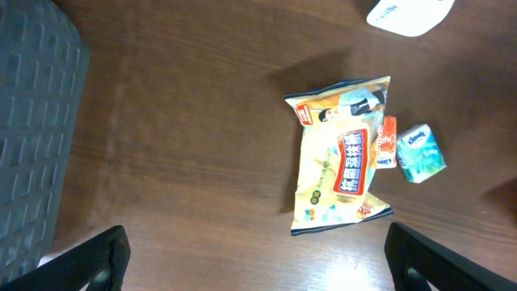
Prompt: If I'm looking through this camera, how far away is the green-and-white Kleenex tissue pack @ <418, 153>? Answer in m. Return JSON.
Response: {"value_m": 0.379}

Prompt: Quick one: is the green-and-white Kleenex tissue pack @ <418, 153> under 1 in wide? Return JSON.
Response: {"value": false}

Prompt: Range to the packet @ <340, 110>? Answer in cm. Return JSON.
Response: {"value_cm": 33.1}

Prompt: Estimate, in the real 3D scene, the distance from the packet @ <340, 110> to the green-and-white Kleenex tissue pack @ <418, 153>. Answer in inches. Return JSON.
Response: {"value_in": 5.9}

